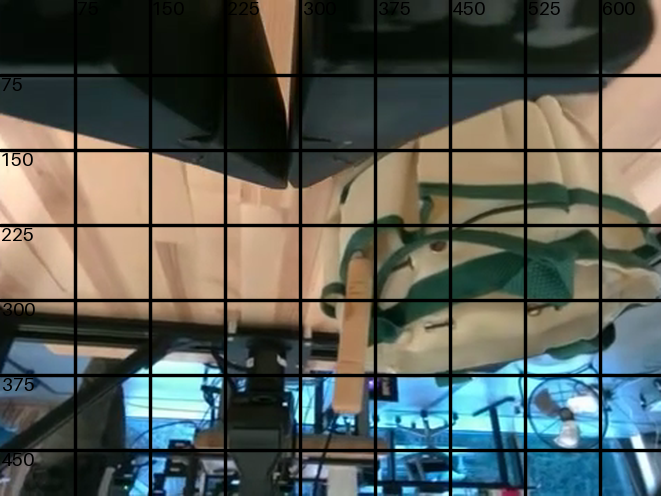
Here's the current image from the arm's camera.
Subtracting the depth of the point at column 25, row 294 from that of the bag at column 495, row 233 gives -0.334 metres.
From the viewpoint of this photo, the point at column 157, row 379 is 3.259 metres away.
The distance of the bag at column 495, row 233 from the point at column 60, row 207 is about 0.378 metres.
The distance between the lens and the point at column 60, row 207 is 0.405 metres.
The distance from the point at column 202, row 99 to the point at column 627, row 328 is 3.400 metres.
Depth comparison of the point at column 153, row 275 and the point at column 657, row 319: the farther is the point at column 657, row 319.
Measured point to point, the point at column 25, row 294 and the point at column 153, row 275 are 0.188 metres apart.
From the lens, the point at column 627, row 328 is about 2.824 metres away.
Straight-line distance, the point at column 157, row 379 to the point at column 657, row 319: 3.343 metres.
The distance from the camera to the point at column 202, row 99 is 0.060 metres.
